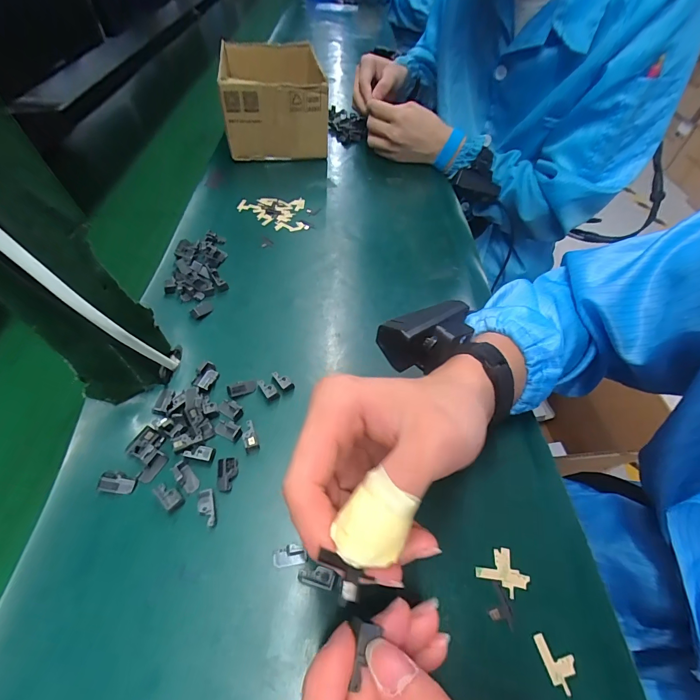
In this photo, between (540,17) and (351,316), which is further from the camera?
(540,17)

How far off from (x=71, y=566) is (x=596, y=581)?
1.066 ft

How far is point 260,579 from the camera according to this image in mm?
222

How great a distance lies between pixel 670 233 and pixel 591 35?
1.058 feet

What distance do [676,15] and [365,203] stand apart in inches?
14.70

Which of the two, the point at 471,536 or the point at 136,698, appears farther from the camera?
the point at 471,536

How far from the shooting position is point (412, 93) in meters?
0.642

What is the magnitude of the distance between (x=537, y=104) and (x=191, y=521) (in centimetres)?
65.0

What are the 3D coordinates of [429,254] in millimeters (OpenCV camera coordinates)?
(95, -114, 428)

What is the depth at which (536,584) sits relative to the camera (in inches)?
8.75

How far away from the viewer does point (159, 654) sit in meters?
0.195

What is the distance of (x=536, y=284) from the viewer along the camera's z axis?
31.6cm

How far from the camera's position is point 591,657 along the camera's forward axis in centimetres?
20.3

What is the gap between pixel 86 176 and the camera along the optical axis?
2.651ft

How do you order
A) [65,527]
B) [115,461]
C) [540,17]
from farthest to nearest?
[540,17] → [115,461] → [65,527]

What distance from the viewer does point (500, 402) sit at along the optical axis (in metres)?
0.226

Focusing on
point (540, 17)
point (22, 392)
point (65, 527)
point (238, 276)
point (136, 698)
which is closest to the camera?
point (136, 698)

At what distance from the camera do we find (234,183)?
50.1cm

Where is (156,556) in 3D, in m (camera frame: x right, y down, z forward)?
(-0.123, 0.131, 0.226)

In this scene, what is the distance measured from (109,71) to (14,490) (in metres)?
1.307

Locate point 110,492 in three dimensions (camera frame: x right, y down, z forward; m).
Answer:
(-0.163, 0.097, 0.243)

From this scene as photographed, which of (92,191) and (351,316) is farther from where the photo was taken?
(92,191)

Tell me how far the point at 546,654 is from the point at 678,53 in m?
0.600
